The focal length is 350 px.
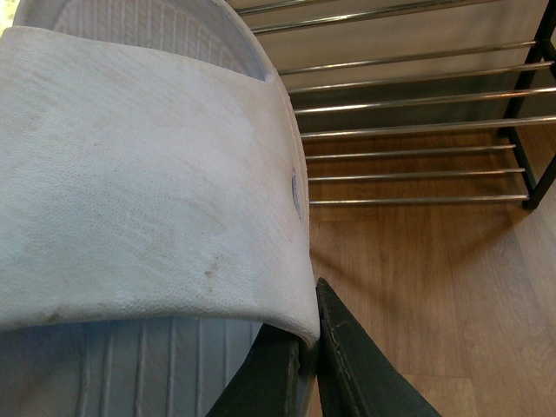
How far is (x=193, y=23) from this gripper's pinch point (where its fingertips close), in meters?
0.096

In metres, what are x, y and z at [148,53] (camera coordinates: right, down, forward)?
(-0.031, -0.038, 0.081)

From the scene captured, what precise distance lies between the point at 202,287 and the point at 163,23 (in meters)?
0.099

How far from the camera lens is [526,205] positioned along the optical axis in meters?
0.560

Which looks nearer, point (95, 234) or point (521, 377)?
point (95, 234)

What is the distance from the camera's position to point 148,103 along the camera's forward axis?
7.5 cm

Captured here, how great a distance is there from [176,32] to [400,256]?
20.03 inches

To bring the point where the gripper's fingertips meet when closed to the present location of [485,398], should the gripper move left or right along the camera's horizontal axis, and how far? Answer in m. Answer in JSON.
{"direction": "right", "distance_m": 0.250}

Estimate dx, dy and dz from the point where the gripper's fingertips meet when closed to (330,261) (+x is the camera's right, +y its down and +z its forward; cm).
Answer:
(7.8, 5.9, 47.0)

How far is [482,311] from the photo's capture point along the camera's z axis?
0.483 m

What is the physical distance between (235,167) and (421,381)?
0.483 m

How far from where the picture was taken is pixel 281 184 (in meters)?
0.085

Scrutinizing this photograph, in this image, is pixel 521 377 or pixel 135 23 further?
pixel 521 377

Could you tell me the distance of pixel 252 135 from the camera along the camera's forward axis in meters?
0.085

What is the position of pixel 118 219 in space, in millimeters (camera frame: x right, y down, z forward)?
(-29, 1, 62)

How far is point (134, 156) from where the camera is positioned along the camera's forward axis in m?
0.067

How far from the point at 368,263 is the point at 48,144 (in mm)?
535

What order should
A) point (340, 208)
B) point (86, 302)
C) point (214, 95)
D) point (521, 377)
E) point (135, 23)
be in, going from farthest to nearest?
point (340, 208)
point (521, 377)
point (135, 23)
point (214, 95)
point (86, 302)

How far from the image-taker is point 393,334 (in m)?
0.488

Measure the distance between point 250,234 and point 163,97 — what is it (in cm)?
3.7

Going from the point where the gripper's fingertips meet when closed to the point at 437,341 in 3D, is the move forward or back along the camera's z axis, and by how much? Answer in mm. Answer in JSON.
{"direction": "forward", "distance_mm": 373}

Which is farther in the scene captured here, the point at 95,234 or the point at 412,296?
the point at 412,296

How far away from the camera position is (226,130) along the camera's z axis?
0.264ft

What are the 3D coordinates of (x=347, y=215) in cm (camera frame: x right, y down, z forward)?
(12.3, 0.6, 61.5)

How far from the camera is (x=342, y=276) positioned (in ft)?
1.811

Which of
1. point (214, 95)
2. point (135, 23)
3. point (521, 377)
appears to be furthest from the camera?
point (521, 377)

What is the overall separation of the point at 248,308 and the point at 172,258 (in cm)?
1.7
